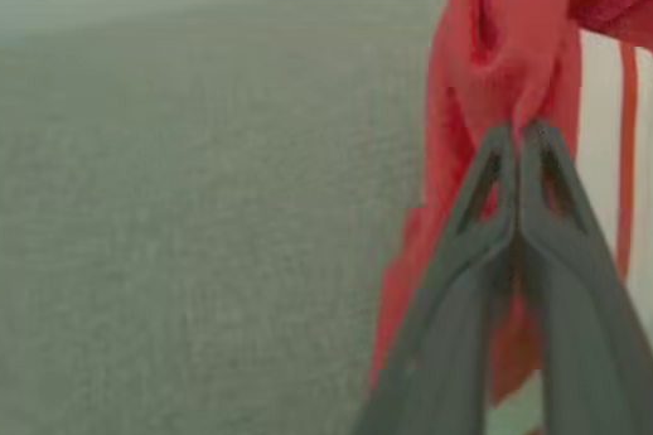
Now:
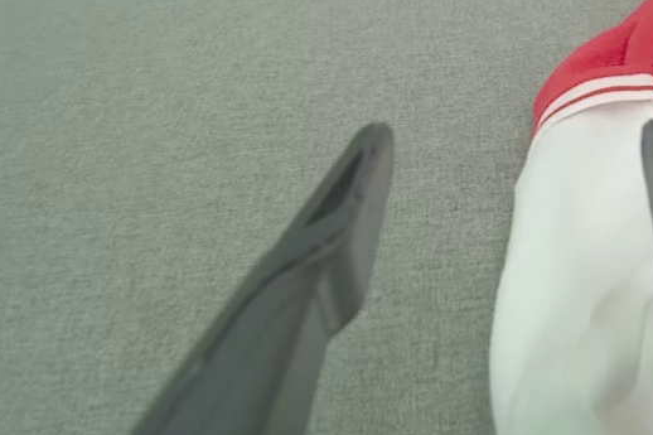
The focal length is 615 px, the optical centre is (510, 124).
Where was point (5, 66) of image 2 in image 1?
out of view
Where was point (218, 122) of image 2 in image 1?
out of view
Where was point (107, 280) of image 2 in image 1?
out of view
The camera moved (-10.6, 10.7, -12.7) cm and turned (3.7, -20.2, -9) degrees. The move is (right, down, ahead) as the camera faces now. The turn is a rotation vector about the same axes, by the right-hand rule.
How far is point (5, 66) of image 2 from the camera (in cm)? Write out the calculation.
Same point in image 1: out of view, so can't triangulate
Depth by eye ≈ 30.6 cm
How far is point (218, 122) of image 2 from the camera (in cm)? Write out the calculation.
Same point in image 1: out of view, so can't triangulate
Depth by eye ≈ 25.5 cm
